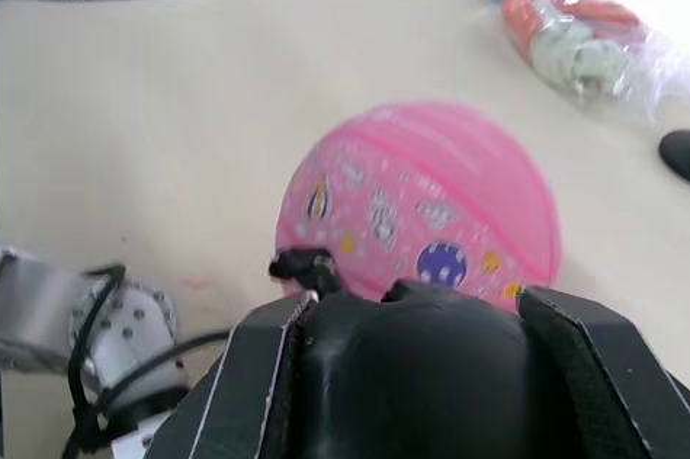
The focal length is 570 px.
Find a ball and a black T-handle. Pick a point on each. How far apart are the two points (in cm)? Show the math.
Ball: at (410, 204), depth: about 29.2 cm
Black T-handle: at (407, 436), depth: about 6.8 cm
Offset across the image: about 5.7 cm
Depth offset = 29.2 - 6.8 = 22.4 cm
Total distance = sqrt(offset across the image^2 + depth offset^2) = sqrt(5.7^2 + 22.4^2) = 23.1 cm
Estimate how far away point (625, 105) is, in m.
0.637
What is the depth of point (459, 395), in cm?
7.1
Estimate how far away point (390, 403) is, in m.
0.070
